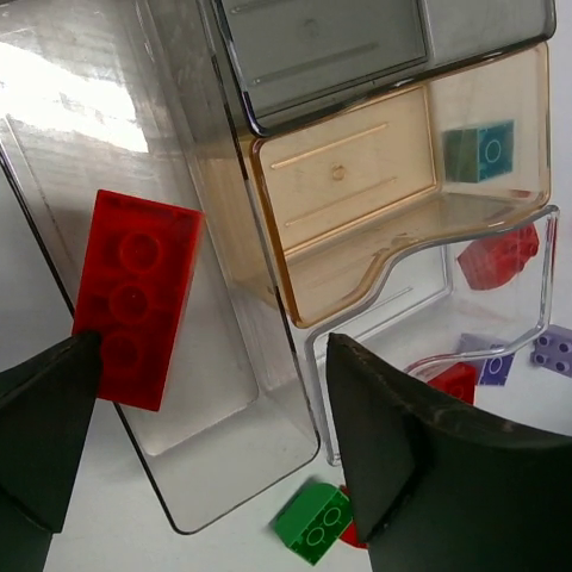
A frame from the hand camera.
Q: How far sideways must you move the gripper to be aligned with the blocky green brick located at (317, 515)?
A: Right by 0.06 m.
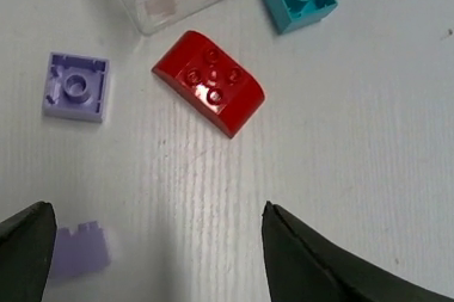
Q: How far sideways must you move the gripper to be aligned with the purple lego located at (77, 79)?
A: Left by 0.05 m.
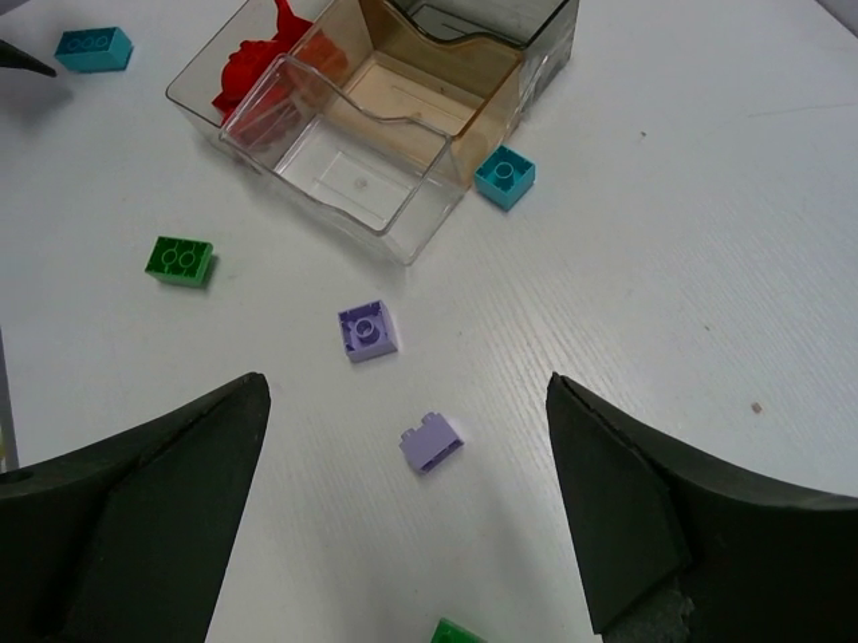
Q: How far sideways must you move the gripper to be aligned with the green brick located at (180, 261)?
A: Left by 0.19 m.
